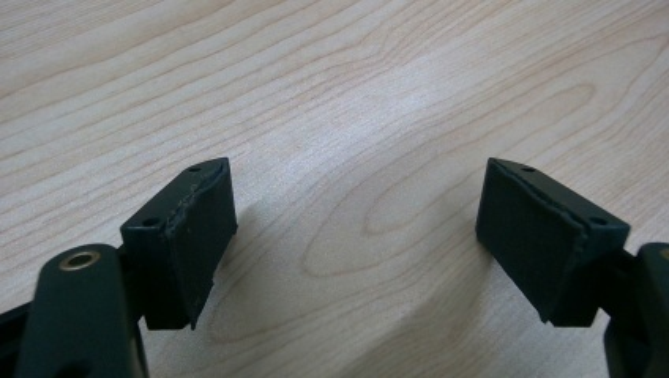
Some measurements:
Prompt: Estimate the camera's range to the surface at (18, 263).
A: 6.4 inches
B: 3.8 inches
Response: B: 3.8 inches

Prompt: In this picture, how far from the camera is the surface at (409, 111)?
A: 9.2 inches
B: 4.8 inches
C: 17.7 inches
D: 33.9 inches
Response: B: 4.8 inches

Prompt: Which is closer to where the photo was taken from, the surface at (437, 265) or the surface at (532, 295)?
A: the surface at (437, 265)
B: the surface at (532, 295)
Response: B: the surface at (532, 295)

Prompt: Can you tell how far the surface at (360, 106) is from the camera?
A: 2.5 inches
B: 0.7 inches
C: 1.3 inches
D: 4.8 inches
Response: D: 4.8 inches

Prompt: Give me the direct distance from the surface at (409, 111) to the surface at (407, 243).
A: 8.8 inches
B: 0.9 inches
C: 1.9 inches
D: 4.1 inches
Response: C: 1.9 inches

